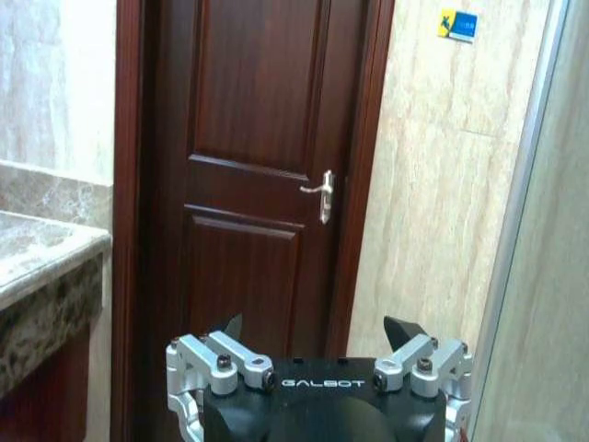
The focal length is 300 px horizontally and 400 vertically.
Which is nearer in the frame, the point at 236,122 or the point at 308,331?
the point at 236,122

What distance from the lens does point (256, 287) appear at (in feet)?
3.661

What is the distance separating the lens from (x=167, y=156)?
1036mm

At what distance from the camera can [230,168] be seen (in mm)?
1057

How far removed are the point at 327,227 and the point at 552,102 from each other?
0.793 m

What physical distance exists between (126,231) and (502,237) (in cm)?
125.7

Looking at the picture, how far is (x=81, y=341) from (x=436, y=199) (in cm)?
122.4

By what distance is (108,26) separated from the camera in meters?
0.896

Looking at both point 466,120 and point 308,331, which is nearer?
point 466,120

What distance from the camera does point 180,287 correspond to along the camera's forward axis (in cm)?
110.3

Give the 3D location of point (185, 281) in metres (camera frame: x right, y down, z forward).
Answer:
(-0.415, 0.153, 1.101)

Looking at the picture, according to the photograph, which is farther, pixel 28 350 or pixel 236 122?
pixel 236 122

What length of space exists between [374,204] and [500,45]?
55.5 centimetres

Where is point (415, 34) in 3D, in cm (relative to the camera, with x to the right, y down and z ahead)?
(37.1, -45.5, 94.4)

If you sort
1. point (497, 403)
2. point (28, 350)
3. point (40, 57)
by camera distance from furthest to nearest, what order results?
point (497, 403) → point (40, 57) → point (28, 350)

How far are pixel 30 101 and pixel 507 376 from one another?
1718 millimetres

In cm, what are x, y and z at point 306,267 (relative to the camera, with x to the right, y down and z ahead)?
(3.2, 11.6, 111.4)

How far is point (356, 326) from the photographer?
3.450ft

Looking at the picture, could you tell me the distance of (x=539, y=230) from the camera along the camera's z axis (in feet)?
3.367

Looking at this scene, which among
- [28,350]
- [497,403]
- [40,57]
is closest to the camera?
[28,350]

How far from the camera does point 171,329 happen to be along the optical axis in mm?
1124

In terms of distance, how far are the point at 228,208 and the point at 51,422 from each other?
70.5cm

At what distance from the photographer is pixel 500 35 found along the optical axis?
957 mm
